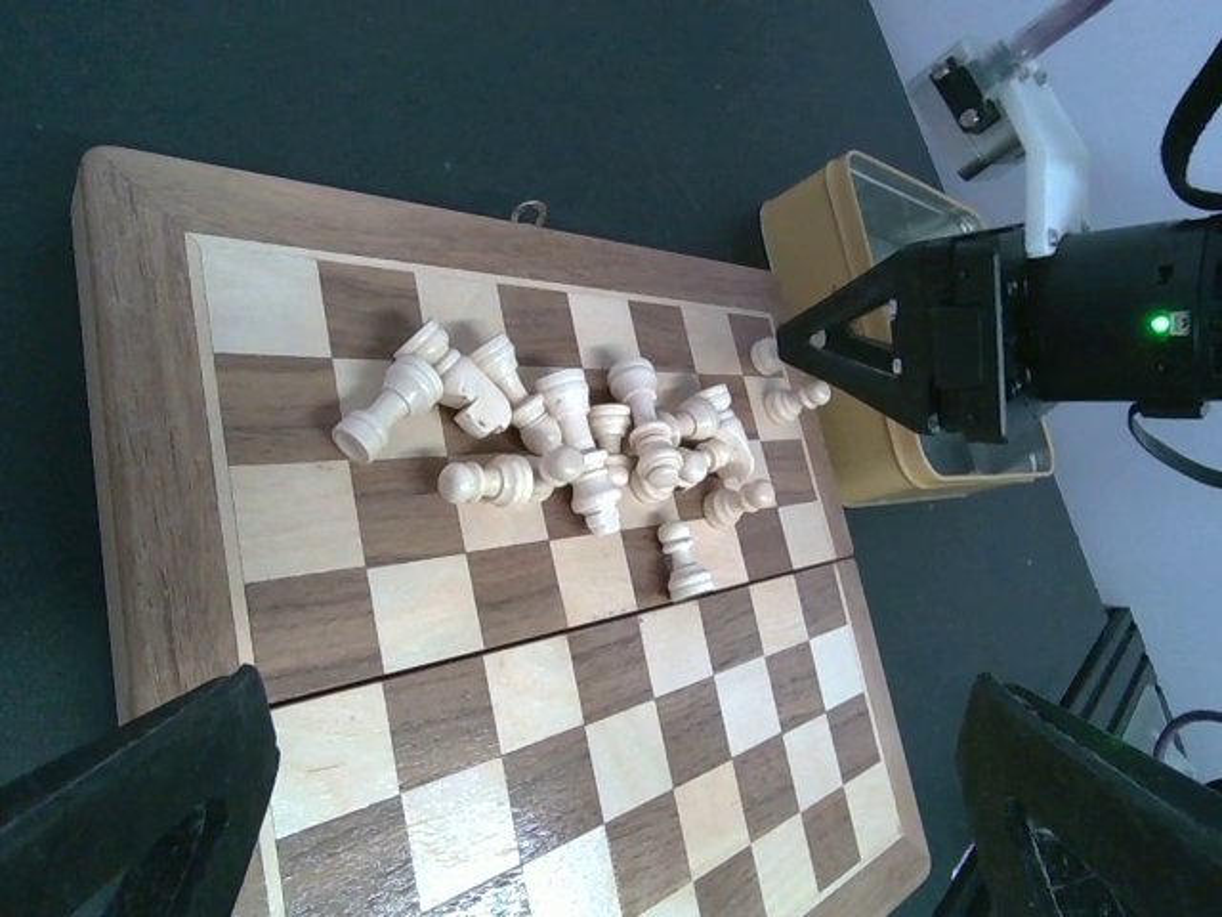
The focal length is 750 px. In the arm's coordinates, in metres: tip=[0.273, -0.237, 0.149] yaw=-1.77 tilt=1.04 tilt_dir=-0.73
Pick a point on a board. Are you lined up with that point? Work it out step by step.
Board: at (367, 577)
Going straight down, the gripper lands at: (304, 743)
Gap right in the image ≈ 0.009 m
Gap up in the image ≈ 0.043 m
Image right, in the arm's axes = (cos(yaw), sin(yaw)) = (cos(-1.77), sin(-1.77)) = (-0.198, -0.980)
Image up, in the arm's axes = (-sin(yaw), cos(yaw)) = (0.980, -0.198)
Move = gap right * image right + gap up * image up = 0.009 * (-0.198, -0.980) + 0.043 * (0.980, -0.198) = (0.040, -0.017) m
New position = tip + move = (0.273, -0.237) + (0.040, -0.017) = (0.313, -0.254) m
Length of the move = sqrt(0.040^2 + (-0.017)^2) = 0.043 m
Lined up (within 0.02 m)? 0.043 >= 0.02, so no
